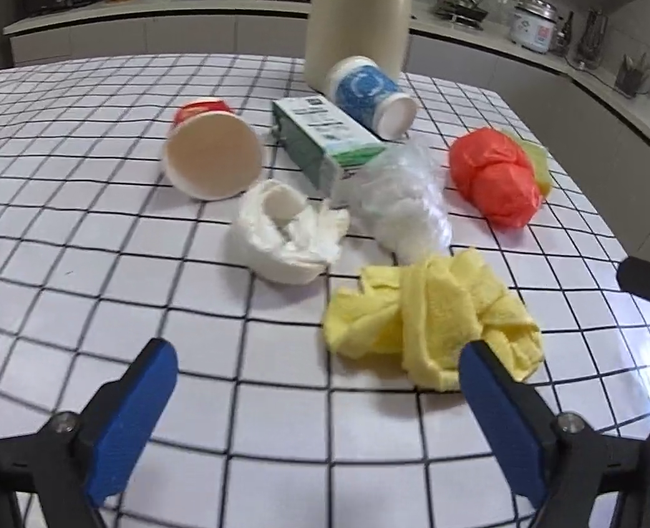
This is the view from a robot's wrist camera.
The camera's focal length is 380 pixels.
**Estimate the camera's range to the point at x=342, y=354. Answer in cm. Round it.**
Estimated at 20 cm.

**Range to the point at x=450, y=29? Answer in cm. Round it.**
Roughly 142 cm.

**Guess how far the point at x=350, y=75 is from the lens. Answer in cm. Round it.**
It's roughly 36 cm from the lens.

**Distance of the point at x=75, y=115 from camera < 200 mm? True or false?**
false

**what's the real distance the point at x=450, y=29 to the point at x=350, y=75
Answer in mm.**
1468 mm

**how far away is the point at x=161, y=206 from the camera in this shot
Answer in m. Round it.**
The camera is 0.26 m from the point at x=161, y=206.

